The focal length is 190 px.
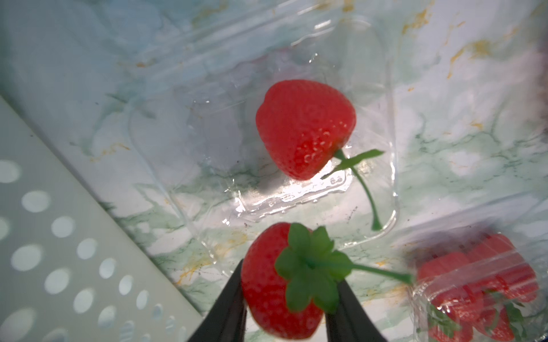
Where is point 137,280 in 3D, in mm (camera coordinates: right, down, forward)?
(-85, 65, 112)

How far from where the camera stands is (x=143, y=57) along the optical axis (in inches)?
3.49

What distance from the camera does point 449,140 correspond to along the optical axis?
12.1cm

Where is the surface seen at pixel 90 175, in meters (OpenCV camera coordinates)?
(-0.106, 0.008, 0.106)

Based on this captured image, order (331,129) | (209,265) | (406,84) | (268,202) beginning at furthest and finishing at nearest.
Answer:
1. (209,265)
2. (268,202)
3. (406,84)
4. (331,129)

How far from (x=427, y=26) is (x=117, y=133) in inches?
6.39

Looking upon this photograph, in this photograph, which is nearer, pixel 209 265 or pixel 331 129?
pixel 331 129

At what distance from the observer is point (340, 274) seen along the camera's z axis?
7.0 cm

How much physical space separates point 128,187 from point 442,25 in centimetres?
18.5

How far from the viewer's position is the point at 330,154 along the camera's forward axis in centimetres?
8.6

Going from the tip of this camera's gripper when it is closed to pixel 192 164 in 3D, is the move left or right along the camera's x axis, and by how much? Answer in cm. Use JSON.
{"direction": "left", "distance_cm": 5.2}

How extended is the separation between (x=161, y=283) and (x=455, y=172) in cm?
21.4

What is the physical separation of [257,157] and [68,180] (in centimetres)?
9.4

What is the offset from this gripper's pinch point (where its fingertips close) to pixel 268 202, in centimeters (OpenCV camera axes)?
(-1.0, -2.5, 3.2)

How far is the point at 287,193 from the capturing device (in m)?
0.13

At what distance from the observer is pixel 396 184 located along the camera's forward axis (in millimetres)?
133

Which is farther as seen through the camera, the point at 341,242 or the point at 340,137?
the point at 341,242

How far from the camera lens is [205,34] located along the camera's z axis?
0.286ft

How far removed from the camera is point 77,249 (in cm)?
8.5

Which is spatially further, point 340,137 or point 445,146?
point 445,146

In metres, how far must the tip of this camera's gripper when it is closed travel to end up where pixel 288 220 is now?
0.04

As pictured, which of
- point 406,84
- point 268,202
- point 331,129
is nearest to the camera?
point 331,129

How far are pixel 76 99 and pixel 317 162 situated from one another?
0.386 feet

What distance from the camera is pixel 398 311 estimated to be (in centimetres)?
20.2

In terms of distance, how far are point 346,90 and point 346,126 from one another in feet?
0.09

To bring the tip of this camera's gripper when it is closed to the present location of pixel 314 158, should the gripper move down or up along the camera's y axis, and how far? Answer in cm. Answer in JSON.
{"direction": "up", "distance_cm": 5.1}

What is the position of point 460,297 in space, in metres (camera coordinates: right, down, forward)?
(0.121, 0.088, 0.131)
